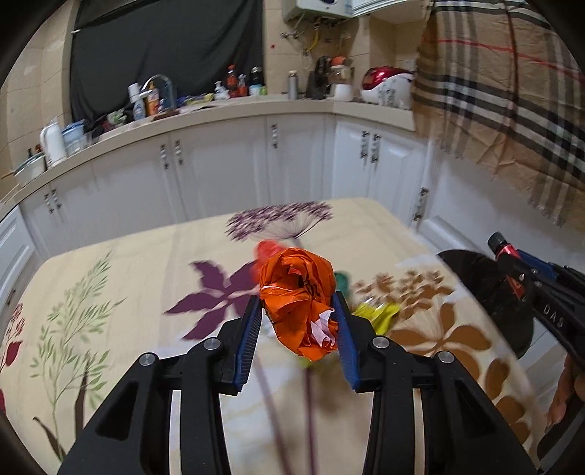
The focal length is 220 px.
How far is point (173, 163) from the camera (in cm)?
87.0
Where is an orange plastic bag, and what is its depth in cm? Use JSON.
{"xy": [297, 281], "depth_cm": 11.6}
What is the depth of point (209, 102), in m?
1.194
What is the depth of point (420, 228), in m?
0.684
